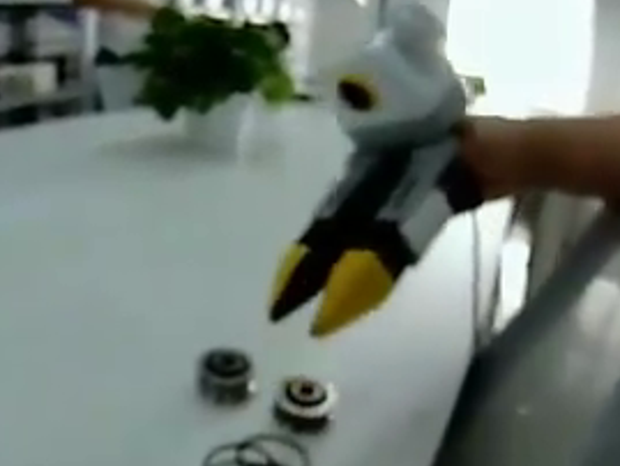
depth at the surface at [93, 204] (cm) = 64.1
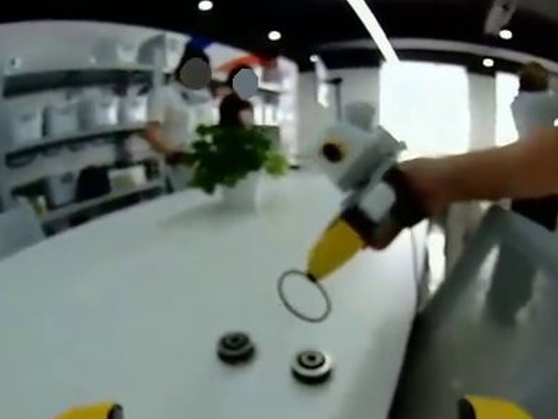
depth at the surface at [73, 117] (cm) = 175.7
